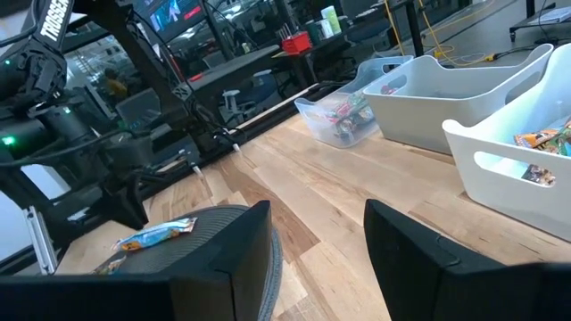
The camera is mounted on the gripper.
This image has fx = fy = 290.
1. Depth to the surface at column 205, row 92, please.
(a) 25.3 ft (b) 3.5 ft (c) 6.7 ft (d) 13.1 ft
b
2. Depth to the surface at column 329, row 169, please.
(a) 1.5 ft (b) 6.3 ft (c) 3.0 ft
a
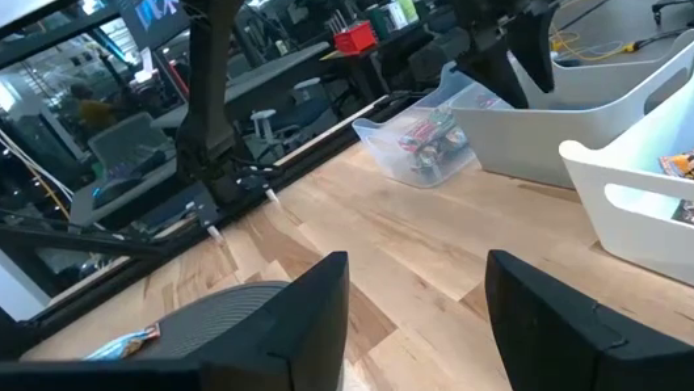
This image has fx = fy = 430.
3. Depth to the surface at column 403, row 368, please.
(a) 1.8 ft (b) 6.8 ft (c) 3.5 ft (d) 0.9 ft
d
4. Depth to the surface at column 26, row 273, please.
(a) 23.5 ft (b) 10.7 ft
b
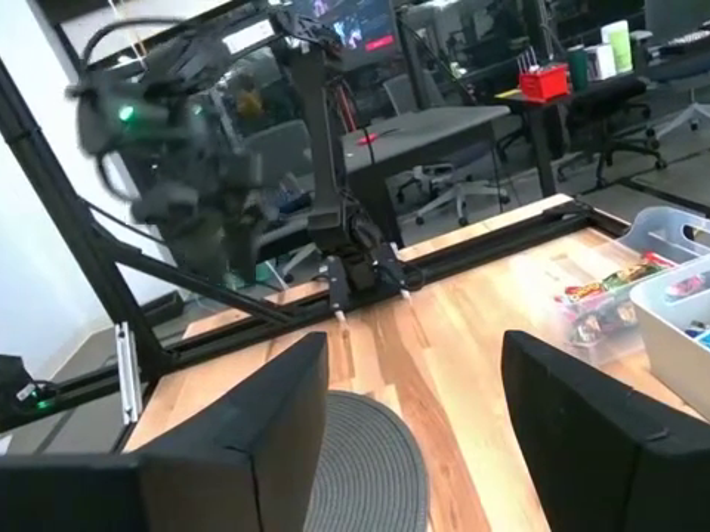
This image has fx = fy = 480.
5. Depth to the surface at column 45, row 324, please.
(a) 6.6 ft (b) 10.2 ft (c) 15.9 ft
b
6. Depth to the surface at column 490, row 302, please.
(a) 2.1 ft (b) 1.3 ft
a
